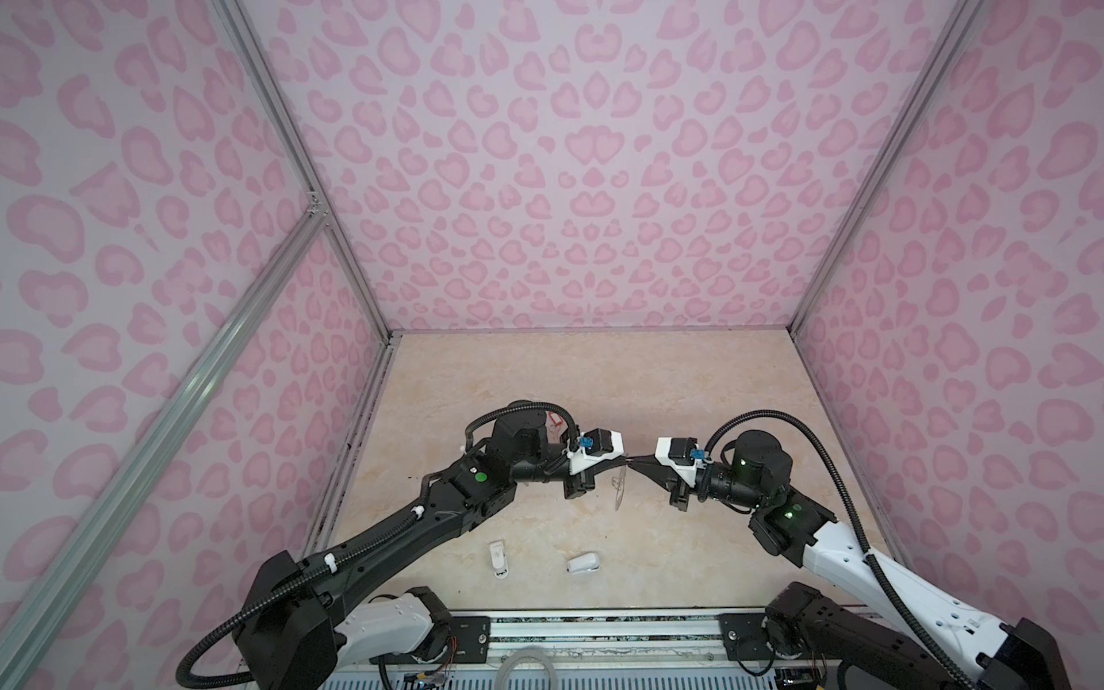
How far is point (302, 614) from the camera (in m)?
0.395
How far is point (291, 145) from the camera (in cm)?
83.3
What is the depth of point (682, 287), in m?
1.150
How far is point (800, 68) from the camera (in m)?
0.776
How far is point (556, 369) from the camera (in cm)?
114.4
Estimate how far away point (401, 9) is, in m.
0.717
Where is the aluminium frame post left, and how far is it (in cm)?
(261, 66), 74.0 cm
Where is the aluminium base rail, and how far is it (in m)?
(466, 648), 0.739 m
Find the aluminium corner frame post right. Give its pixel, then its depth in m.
(965, 10), 0.692 m
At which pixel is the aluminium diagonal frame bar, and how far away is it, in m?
(199, 369), 0.637 m
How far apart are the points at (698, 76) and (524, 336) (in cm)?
72.0
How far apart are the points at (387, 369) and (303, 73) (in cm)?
66.6
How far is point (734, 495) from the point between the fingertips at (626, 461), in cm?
16.5
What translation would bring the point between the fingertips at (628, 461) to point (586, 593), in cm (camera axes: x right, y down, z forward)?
-6.5, 26.7, 9.9
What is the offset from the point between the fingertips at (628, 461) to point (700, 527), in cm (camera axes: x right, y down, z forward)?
17.0, 17.3, 17.7
